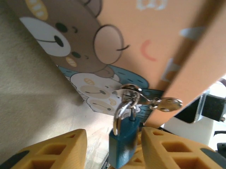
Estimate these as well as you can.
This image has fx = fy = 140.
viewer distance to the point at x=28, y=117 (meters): 0.08
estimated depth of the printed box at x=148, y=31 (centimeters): 4
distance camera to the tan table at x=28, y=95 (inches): 3
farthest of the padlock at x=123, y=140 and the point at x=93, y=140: point at x=93, y=140
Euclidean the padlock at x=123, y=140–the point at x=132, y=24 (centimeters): 6
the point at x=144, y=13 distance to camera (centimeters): 4
